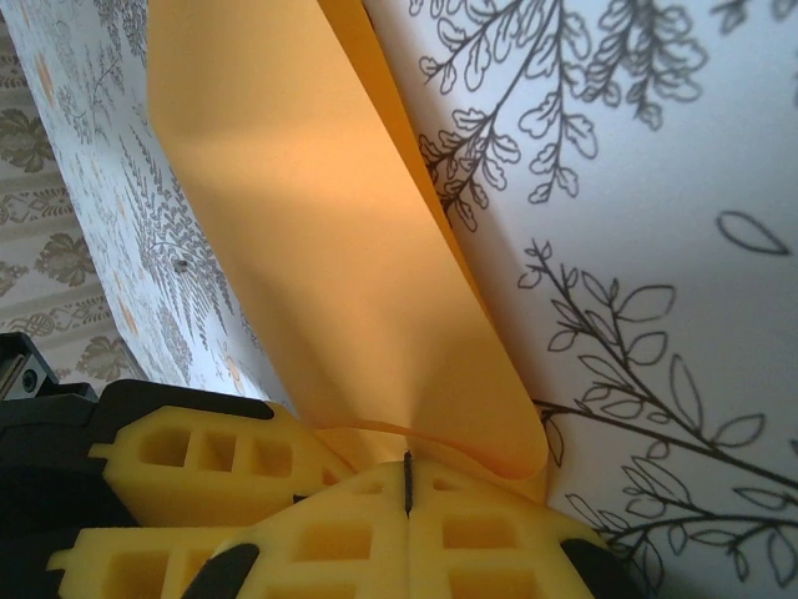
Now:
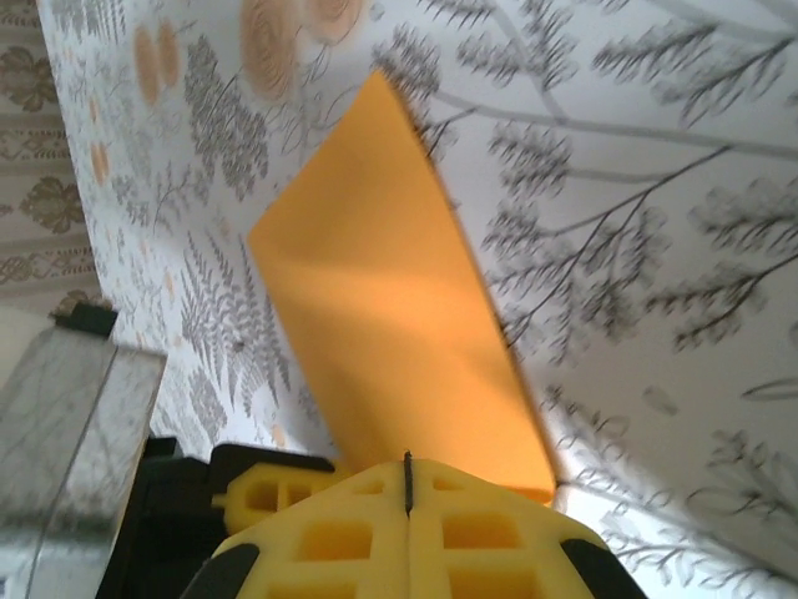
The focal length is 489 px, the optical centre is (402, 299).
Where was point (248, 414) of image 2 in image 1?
[206, 347]
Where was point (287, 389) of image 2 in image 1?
[230, 311]
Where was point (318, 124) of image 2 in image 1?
out of view
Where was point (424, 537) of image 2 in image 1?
on the gripper
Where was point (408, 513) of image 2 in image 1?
on the gripper
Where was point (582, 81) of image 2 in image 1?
out of view
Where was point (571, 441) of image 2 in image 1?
[570, 338]
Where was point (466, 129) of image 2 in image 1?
out of view
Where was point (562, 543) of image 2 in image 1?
on the gripper
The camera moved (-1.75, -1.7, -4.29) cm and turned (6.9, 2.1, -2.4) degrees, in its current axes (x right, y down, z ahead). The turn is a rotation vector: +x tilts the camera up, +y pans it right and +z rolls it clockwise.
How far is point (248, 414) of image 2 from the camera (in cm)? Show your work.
In image 1: (206, 347)
Lens distortion: small
Corrected for the turn = (206, 347) rotated by (-6.9, -2.1, 2.4) degrees = (178, 400)
Disparity in x = 178 − 248 = -70 px
Pixels from centre = 178 − 402 = -224 px
Depth = (focal length × move right − pixels from centre × move ahead) / disparity = (489 × (-1.75) − (-224) × (-4.29)) / (-70) = (-855.75 − 960.96) / (-70) = -1816.71 / (-70) = 26.0 cm
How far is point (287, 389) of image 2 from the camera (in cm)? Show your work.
In image 1: (230, 311)
Lens distortion: small
Corrected for the turn = (230, 311) rotated by (-6.9, -2.1, 2.4) degrees = (206, 363)
Disparity in x = 206 − 287 = -81 px
Pixels from centre = 206 − 402 = -196 px
Depth = (focal length × move right − pixels from centre × move ahead) / disparity = (489 × (-1.75) − (-196) × (-4.29)) / (-81) = (-855.75 − 840.84) / (-81) = -1696.59 / (-81) = 20.9 cm
